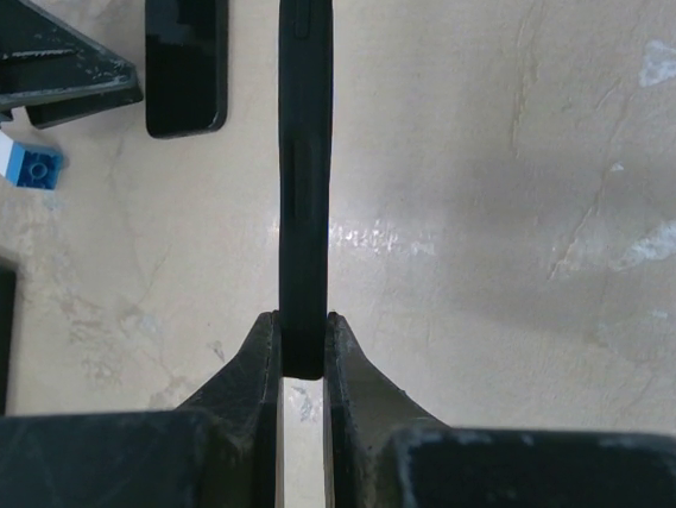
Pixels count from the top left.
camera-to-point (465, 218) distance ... 25 centimetres
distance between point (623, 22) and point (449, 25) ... 7 centimetres
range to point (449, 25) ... 25 centimetres
